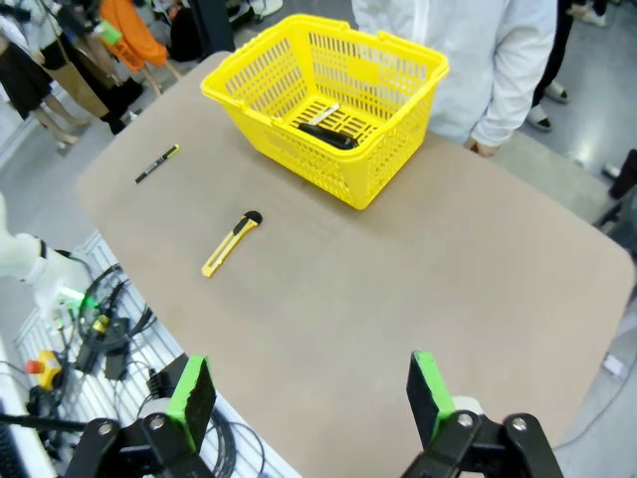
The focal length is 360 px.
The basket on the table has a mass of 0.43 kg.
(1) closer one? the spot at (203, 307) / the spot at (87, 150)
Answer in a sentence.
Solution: Of the two, the spot at (203, 307) and the spot at (87, 150), the one nearest the camera is the spot at (203, 307).
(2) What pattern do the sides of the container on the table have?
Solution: Rows of slotted holes
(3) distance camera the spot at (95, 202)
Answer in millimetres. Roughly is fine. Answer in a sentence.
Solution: Relative to the camera, the spot at (95, 202) sits at a depth of 772 millimeters.
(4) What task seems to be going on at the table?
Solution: Putting small tools into a basket
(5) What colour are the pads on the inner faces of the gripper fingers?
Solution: The pads are bright green.
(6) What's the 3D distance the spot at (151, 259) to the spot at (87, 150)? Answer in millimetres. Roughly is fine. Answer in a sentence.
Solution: From the spot at (151, 259) to the spot at (87, 150) it is 2563 millimeters.
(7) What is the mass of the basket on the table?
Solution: The basket has a mass of 0.43 kg.
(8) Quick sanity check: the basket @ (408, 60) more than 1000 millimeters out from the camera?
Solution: No
